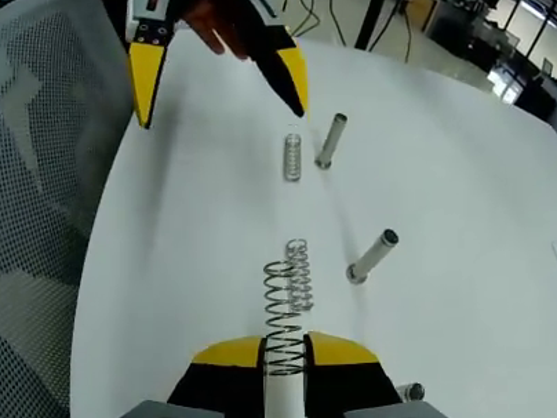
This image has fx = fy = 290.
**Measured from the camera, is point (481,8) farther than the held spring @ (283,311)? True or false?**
True.

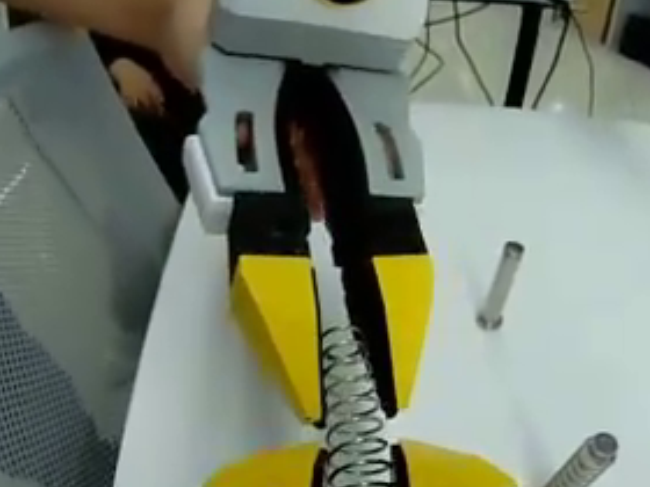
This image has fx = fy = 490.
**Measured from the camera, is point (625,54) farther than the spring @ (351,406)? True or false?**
True.

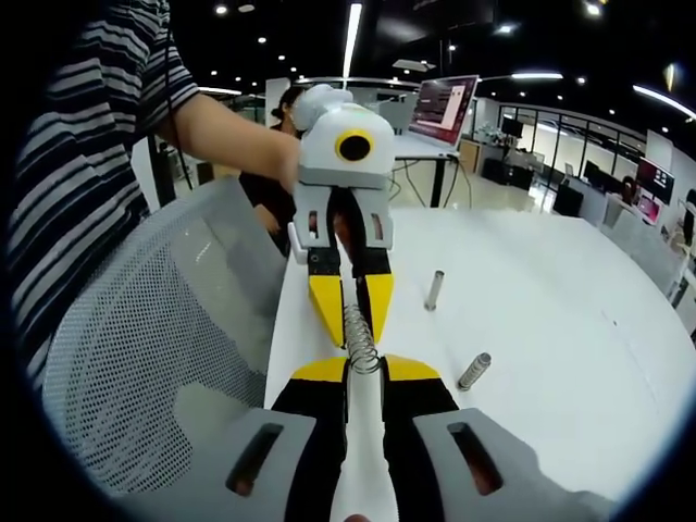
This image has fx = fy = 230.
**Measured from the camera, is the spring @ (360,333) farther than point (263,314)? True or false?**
False.

